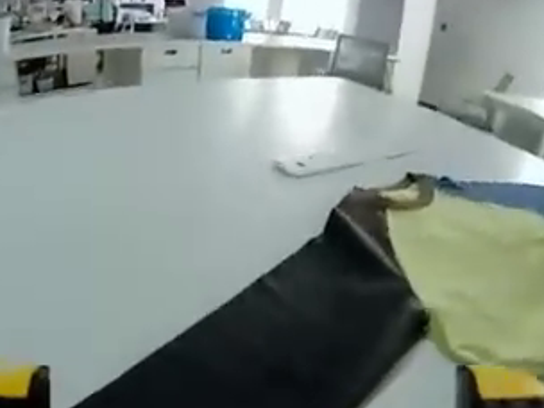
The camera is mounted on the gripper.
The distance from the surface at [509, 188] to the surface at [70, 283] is 66.2 cm.
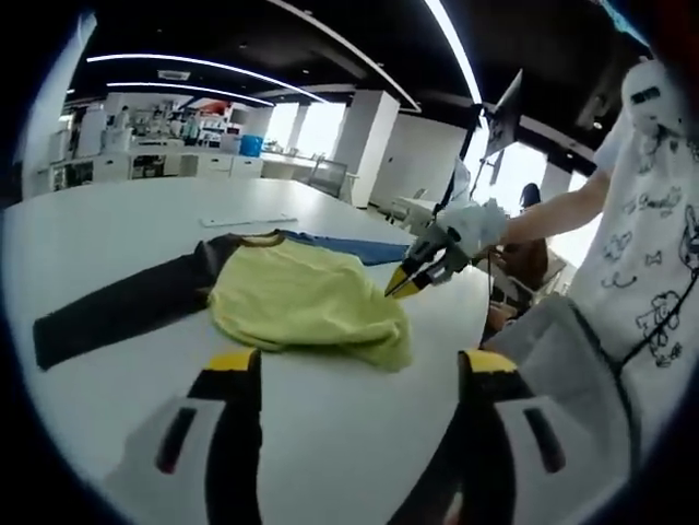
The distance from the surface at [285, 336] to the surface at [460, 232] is 24.9 cm.
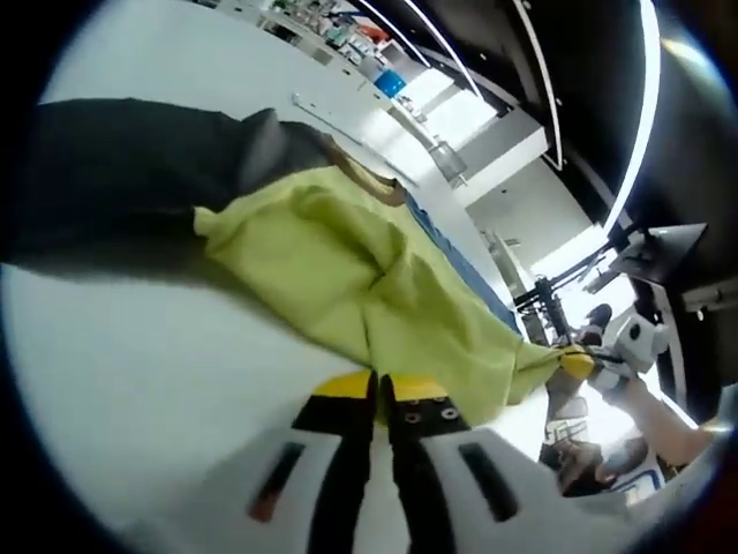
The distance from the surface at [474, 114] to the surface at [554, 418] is 590.8 cm.
